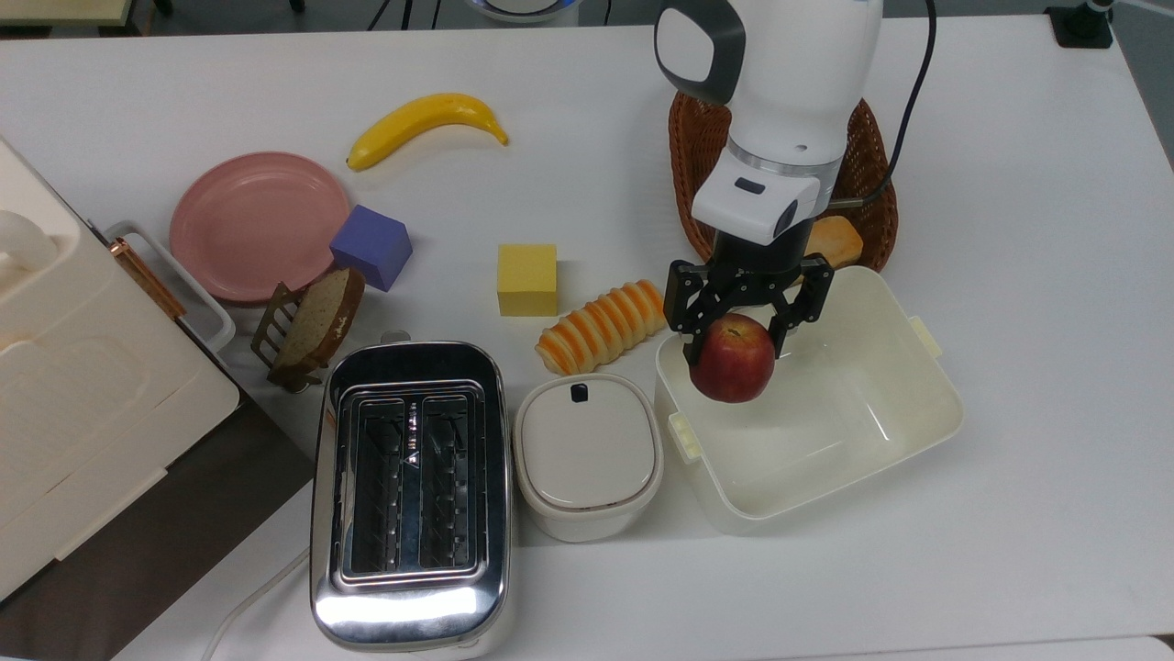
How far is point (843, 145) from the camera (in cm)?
60.3
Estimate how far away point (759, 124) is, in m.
0.585
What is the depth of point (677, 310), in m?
0.698
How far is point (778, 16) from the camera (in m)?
0.539
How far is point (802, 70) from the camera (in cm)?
54.5
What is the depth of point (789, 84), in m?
0.553
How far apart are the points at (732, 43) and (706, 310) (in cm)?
22.7
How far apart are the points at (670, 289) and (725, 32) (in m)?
0.218
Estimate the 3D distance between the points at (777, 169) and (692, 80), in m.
0.093
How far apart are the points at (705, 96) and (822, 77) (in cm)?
10.3
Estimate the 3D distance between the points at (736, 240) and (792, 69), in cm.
14.7
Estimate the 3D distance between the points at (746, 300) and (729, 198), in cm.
14.4
